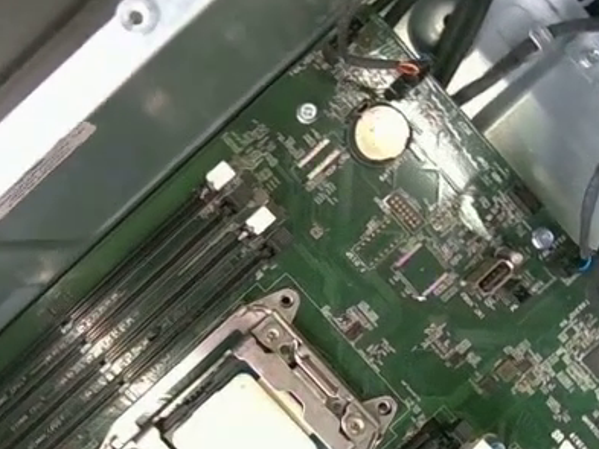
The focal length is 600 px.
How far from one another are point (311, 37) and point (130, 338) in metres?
0.13

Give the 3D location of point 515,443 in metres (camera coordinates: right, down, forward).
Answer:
(0.085, 0.087, 0.237)

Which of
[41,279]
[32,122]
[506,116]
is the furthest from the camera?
[506,116]

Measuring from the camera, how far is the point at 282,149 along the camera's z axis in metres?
0.23

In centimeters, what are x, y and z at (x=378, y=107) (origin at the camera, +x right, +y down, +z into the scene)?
(2.8, -4.2, 22.8)

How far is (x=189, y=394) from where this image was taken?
0.717 feet

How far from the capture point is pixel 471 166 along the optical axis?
237mm

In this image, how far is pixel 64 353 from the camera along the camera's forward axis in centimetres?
21.8

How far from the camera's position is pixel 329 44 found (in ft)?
0.75

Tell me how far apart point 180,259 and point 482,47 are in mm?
148

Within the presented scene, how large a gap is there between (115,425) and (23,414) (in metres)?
0.04

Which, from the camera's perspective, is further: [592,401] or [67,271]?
[592,401]

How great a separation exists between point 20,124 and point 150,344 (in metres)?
0.16

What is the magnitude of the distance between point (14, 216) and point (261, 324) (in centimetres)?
11.5

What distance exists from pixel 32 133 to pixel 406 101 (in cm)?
17.8

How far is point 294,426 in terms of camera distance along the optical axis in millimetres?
220

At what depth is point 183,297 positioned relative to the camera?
0.22 meters

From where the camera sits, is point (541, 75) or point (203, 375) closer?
point (203, 375)

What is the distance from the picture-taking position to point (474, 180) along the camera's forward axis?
9.33 inches

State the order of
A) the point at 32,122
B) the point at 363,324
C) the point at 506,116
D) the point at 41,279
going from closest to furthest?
the point at 32,122 → the point at 41,279 → the point at 363,324 → the point at 506,116

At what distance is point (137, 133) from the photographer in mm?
149

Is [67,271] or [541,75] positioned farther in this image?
[541,75]

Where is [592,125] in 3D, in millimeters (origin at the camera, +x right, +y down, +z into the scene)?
(118, -40, 257)
